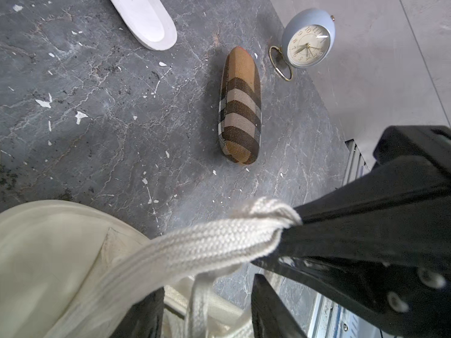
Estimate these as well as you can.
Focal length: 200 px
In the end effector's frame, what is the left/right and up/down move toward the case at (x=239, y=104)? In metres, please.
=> Right by 0.038 metres / up by 0.048 metres.
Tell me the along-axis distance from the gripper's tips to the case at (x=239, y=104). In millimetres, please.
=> 188 millimetres.
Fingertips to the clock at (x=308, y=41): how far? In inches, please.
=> 16.4 inches.
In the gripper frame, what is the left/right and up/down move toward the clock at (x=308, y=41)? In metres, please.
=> Right by 0.177 metres / up by 0.121 metres.
